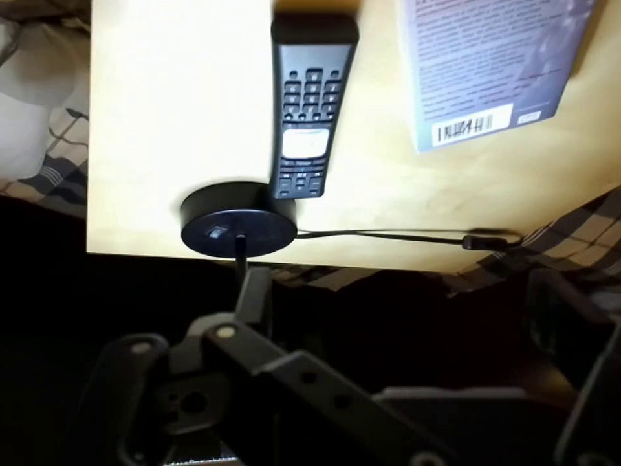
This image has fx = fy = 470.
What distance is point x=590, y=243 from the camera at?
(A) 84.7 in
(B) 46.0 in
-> (B)
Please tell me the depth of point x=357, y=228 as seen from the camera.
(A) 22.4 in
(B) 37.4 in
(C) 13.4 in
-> (A)
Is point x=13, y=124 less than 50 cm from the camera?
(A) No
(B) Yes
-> (A)
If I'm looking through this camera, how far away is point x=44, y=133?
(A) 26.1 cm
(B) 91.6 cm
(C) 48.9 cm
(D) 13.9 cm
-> (B)
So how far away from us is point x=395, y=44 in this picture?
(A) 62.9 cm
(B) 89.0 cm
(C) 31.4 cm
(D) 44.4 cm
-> (C)
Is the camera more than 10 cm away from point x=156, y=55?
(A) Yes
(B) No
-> (A)
